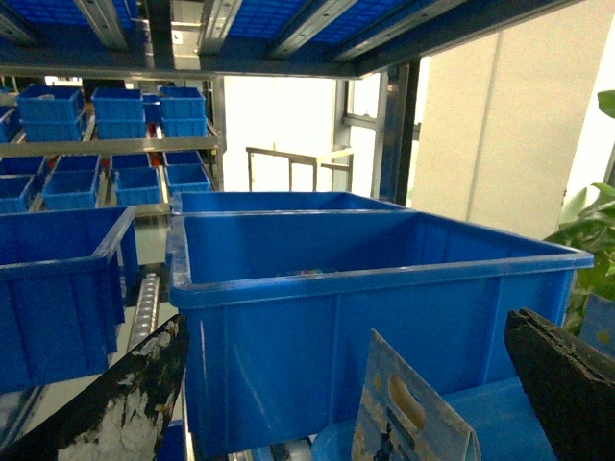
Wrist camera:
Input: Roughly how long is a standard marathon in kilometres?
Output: A standard marathon is about 42.2 kilometres long.
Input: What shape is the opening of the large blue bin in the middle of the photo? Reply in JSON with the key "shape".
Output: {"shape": "rectangular"}
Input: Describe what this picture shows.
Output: A gripper's dark fingers reach in from the bottom corners toward a thin upright object with a slot, with blue plastic bins and racks of more bins behind it.
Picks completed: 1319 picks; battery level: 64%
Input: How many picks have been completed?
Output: 1319 picks have been completed.
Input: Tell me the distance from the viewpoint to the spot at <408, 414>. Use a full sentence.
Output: Along the camera's viewing axis, the spot at <408, 414> is 255 mm out.
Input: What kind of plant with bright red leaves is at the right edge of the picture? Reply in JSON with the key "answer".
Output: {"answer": "The leaves at the right edge are green, not red, and the kind of plant isn't clear."}
